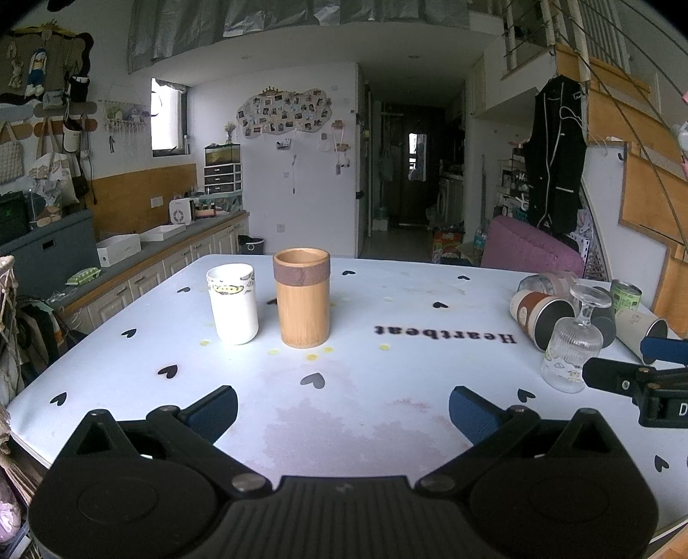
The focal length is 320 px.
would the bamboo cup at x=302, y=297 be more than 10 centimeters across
No
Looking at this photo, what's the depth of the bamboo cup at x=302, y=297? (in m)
0.391 meters
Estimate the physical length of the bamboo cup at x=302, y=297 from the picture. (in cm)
13.5 centimeters
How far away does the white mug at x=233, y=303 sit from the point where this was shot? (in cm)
39.3 centimeters
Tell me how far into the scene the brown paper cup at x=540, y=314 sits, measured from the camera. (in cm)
38.7 centimeters
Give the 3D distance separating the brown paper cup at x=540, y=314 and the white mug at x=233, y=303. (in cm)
41.4 centimeters
